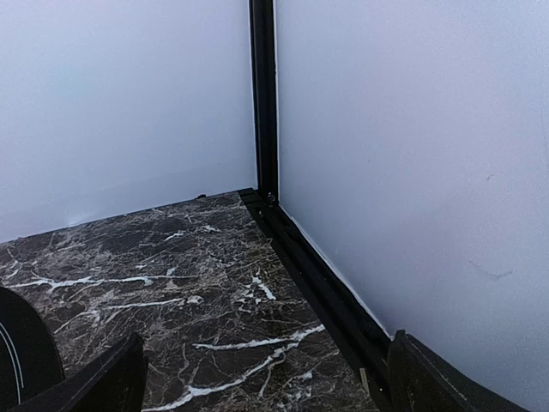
[request] Point (364,226) and point (213,155): which one is nearer to the camera?
[reply] point (364,226)
[request] Give me the range from the camera to point (452,380). Use centimetres. No need to be exact.
[reply] 6
[request] Point (330,44) and point (302,43): which is further from the camera?
[reply] point (302,43)
